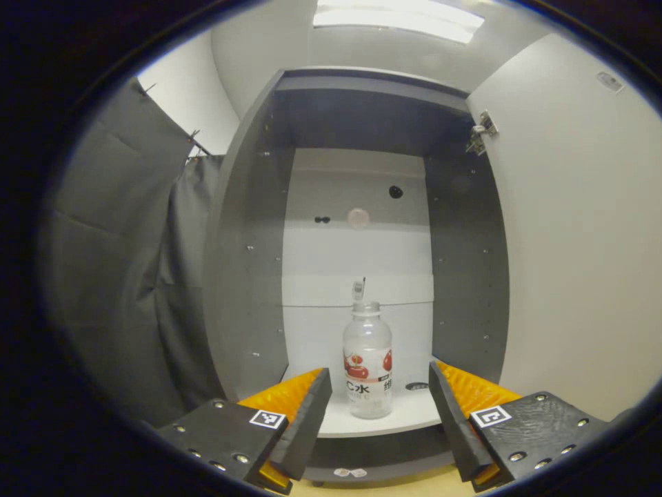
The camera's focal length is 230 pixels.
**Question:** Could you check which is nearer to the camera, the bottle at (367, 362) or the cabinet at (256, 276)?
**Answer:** The bottle

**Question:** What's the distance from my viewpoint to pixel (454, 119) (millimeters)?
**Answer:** 347 millimeters

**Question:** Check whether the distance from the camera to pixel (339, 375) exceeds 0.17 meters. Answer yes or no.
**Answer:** Yes

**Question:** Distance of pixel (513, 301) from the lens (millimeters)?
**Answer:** 220 millimeters

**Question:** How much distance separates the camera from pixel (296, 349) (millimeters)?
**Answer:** 468 millimeters

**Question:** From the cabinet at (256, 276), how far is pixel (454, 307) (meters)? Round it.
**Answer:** 0.39 meters

